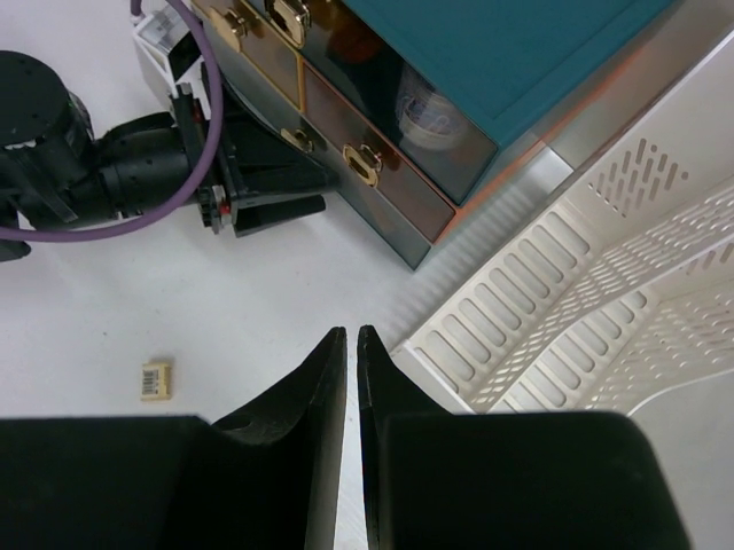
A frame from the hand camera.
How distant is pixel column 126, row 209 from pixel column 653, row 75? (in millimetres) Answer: That's roughly 415 millimetres.
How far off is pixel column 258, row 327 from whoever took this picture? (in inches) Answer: Roughly 16.8 inches from the viewpoint.
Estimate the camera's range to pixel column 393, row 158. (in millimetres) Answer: Estimated at 328 millimetres.
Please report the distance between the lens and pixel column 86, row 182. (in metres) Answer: Roughly 0.276 metres.
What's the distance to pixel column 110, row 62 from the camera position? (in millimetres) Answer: About 488 millimetres from the camera.
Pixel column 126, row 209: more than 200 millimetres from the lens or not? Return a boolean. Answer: True
